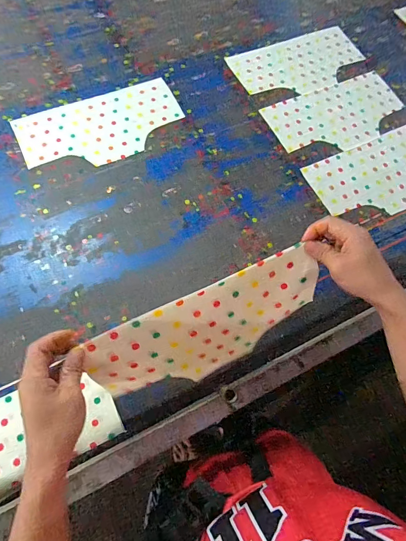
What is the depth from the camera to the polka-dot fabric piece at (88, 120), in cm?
67.4
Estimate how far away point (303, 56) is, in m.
0.783
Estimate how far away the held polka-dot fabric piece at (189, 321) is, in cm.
46.0
